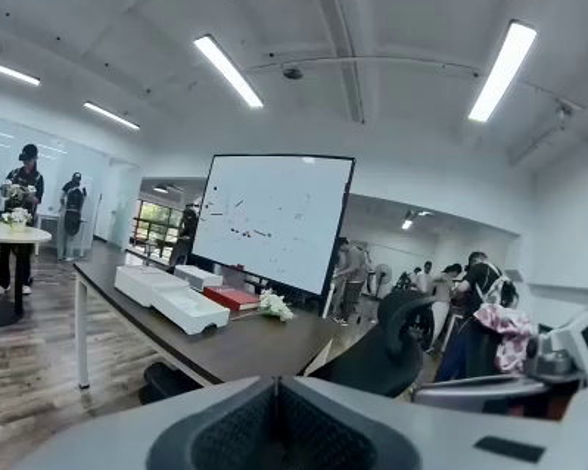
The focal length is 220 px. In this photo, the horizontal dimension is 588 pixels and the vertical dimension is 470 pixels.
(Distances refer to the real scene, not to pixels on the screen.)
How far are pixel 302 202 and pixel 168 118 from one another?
5358 millimetres

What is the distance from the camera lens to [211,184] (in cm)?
180.8

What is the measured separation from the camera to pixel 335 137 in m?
3.622

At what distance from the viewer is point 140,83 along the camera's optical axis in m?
3.555

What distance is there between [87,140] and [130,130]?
112.0 cm

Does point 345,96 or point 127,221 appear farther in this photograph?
point 127,221

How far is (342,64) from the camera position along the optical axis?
2.439 m

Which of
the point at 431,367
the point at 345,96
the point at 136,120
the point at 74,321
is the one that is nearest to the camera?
the point at 74,321

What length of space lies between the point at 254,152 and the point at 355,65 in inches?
91.85

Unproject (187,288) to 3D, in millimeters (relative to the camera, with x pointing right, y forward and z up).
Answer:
(-415, 792, -203)

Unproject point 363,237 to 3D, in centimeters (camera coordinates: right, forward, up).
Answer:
(143.3, 455.5, -4.6)

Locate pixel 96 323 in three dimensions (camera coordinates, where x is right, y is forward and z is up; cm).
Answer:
(-179.8, 147.2, -76.4)

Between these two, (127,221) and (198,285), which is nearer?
(198,285)

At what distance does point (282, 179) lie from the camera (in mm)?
1554

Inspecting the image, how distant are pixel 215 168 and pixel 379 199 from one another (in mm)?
2444

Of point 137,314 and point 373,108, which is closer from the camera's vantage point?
point 137,314

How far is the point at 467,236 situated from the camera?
3.313 metres

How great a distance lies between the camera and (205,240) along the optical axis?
1.736 meters

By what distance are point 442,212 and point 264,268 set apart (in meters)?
2.798

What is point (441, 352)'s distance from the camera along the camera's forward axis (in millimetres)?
3184

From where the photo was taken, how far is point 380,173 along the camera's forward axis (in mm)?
3308

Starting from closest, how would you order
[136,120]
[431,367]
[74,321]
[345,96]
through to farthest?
1. [74,321]
2. [431,367]
3. [345,96]
4. [136,120]

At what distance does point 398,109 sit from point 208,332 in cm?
397.0
